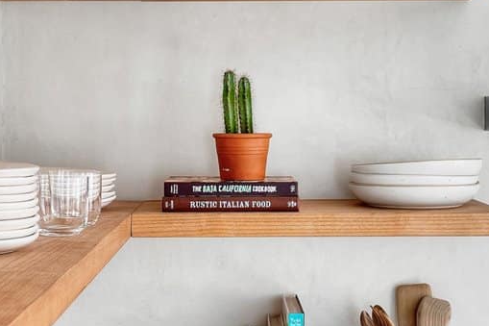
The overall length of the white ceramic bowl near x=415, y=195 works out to 0.22 m.
